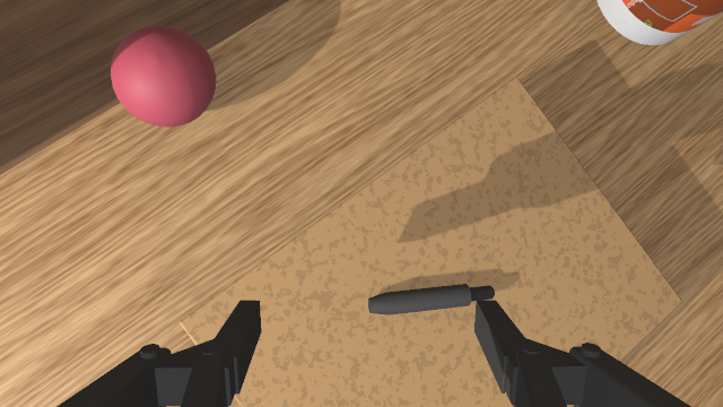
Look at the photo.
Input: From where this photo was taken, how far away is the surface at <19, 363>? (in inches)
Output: 8.1 in
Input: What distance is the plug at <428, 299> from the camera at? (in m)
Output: 0.200 m
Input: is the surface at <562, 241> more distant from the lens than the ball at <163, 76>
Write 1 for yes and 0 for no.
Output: 1
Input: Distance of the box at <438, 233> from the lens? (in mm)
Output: 213 mm
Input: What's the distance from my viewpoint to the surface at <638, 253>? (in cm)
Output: 22.8 cm
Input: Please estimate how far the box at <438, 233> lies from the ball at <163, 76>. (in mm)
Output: 123 mm
